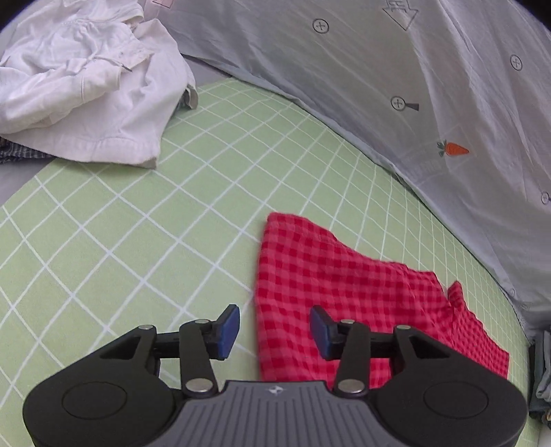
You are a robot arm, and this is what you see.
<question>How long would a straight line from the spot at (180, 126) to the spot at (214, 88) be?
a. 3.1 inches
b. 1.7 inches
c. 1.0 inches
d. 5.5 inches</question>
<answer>d</answer>
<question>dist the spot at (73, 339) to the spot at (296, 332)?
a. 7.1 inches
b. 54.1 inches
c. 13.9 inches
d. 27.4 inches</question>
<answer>a</answer>
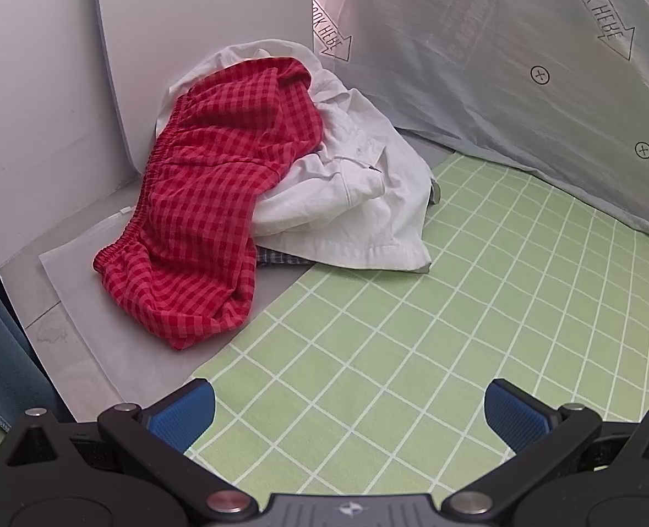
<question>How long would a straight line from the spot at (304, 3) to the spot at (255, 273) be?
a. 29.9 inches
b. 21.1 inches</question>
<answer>b</answer>
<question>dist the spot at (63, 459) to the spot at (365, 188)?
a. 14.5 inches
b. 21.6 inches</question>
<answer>a</answer>
